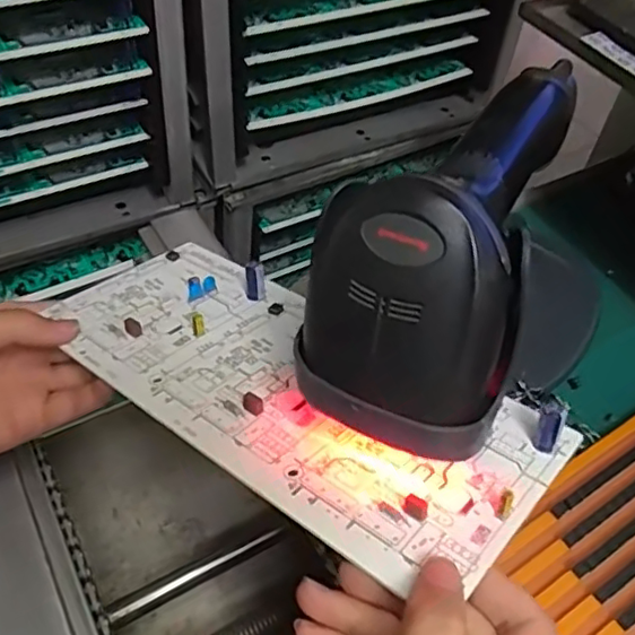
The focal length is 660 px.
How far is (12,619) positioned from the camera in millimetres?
308

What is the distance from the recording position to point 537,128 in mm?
268

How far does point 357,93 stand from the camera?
0.632 m

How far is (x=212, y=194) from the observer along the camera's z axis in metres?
0.579

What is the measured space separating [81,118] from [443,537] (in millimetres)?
376

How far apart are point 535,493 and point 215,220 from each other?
0.411 meters

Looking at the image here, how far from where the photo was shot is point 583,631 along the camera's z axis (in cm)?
30.8

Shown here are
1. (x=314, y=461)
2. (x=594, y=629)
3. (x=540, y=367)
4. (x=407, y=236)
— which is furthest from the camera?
(x=540, y=367)

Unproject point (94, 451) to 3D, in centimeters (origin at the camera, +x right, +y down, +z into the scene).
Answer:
(-16.6, 10.0, 49.5)

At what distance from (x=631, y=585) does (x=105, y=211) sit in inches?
17.59

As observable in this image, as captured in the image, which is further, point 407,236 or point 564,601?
point 564,601

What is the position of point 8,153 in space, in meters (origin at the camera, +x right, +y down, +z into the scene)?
(-0.215, -0.114, 0.461)

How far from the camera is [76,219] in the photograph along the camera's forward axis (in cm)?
53.8

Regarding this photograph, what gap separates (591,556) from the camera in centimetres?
33.0

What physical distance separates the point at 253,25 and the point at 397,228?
1.189ft

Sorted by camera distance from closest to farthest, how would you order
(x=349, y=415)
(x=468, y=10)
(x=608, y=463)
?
(x=349, y=415)
(x=608, y=463)
(x=468, y=10)

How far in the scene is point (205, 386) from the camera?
306 millimetres

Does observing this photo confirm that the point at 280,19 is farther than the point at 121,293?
Yes

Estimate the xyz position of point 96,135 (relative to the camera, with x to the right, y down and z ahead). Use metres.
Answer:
(-0.162, -0.134, 0.486)

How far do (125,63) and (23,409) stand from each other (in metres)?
0.241

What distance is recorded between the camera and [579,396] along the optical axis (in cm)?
40.8

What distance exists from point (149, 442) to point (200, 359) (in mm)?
212

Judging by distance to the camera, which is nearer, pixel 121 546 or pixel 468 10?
pixel 121 546
